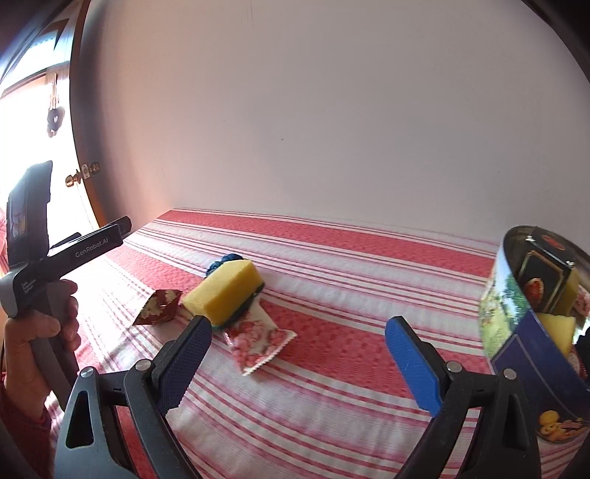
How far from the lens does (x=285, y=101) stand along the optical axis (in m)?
0.298

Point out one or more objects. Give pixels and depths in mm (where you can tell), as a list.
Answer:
- yellow sponge (225, 291): 191 mm
- dark red snack packet (159, 307): 204 mm
- round biscuit tin (535, 332)
- pink snack packet (258, 341): 176 mm
- blue cloth ball (232, 257)
- red striped tablecloth (332, 405): 137 mm

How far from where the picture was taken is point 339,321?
20.7 cm

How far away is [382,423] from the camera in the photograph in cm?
11.8

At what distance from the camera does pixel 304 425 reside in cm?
12.6

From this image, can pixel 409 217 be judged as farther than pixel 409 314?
Yes

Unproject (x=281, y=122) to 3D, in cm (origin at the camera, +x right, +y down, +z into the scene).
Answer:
(-2.4, -20.9, 32.2)

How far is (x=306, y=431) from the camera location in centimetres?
12.2

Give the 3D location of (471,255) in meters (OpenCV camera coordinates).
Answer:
(0.255, 0.004, 0.262)

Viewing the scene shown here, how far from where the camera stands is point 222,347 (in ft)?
0.622

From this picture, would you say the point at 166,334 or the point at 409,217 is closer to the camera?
the point at 166,334

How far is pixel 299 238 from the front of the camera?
346mm

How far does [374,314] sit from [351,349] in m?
0.046

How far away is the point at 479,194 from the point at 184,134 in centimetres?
56.7

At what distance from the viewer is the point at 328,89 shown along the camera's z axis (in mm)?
263

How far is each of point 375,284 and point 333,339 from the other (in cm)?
8.7

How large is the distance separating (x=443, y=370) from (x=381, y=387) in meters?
0.103

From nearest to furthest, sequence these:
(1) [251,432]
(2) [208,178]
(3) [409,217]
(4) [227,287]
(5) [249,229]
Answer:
(1) [251,432], (4) [227,287], (3) [409,217], (5) [249,229], (2) [208,178]
